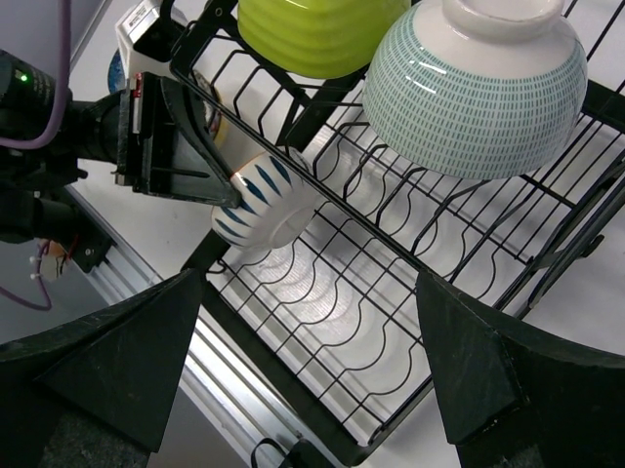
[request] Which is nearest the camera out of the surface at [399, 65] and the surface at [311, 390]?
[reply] the surface at [399, 65]
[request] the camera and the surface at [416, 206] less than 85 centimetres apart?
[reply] yes
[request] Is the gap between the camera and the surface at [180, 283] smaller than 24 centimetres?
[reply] yes
